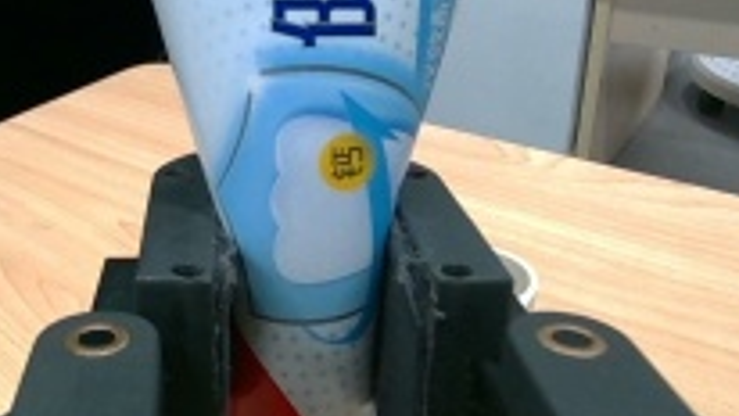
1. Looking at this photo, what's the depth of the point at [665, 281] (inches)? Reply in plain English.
From where the picture was taken, the point at [665, 281] is about 13.4 in away.
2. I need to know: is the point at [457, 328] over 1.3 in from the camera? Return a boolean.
true
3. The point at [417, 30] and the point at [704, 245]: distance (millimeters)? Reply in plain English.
Measured in 3D, the distance from the point at [417, 30] to the point at [704, 245] is 318 mm.
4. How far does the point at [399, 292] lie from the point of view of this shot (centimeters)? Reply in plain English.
From where the picture was taken, the point at [399, 292] is about 8.1 cm away.
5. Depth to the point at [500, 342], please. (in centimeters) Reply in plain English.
From the lens, the point at [500, 342] is about 7.8 cm away.
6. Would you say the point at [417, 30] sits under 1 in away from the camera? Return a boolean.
false
